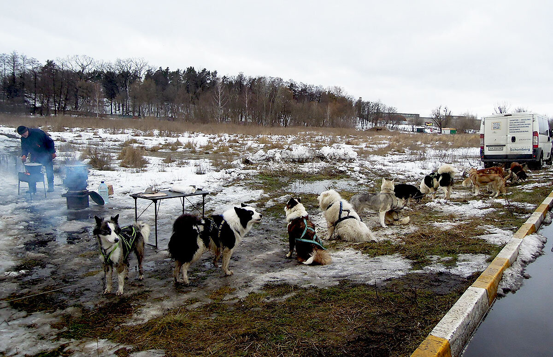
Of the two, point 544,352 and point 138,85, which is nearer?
point 544,352

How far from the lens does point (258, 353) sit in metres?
2.88

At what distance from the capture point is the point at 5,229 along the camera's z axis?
6.52 m

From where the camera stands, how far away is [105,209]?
8.40 meters

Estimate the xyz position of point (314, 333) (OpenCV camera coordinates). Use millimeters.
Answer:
(366, 1493, 3143)

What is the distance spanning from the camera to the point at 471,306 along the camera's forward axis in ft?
11.1

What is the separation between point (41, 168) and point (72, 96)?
67263 millimetres

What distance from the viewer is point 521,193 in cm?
1049

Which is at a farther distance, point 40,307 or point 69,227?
point 69,227

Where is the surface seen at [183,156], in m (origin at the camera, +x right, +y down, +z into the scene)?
(-5.56, -1.34, 19.53)

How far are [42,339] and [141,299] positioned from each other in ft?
3.57

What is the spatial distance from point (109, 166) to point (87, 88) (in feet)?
211

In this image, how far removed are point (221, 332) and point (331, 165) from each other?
1401cm

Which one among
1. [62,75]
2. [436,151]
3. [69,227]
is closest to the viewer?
[69,227]

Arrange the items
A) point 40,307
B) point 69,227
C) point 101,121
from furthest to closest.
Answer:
point 101,121 → point 69,227 → point 40,307

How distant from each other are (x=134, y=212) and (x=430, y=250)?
22.3ft

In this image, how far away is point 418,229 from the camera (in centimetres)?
693

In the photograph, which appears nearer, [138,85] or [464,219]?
[464,219]

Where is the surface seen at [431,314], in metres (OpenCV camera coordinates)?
(1.63, 1.43, 3.43)

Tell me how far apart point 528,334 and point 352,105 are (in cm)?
7754

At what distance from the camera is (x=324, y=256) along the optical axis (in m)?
5.17

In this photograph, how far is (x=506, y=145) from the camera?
14.7m

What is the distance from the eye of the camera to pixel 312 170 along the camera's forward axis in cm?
1537
